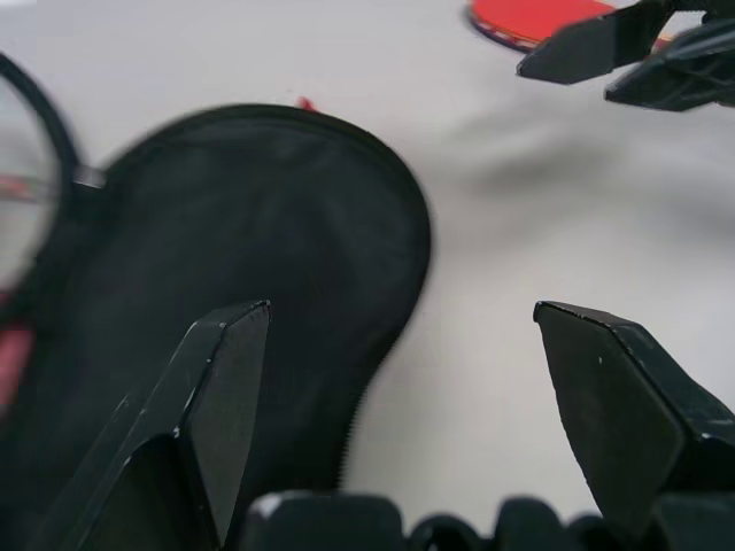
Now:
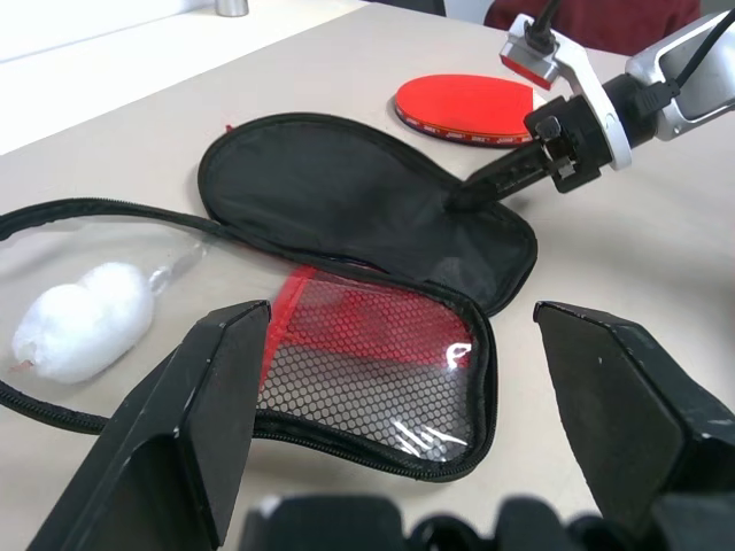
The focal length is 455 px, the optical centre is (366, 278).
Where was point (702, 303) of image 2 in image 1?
out of view
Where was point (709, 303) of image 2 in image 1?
out of view
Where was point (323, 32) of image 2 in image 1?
out of view
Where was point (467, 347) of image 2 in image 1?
moved
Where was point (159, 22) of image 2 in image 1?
out of view
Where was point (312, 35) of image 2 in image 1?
out of view
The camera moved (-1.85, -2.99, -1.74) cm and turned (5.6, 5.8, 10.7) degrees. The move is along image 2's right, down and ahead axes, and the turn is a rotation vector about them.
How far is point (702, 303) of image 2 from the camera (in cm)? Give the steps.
Same point in image 1: out of view, so can't triangulate
Depth: about 28.9 cm
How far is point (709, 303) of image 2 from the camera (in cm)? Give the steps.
Same point in image 1: out of view, so can't triangulate
Depth: about 28.9 cm
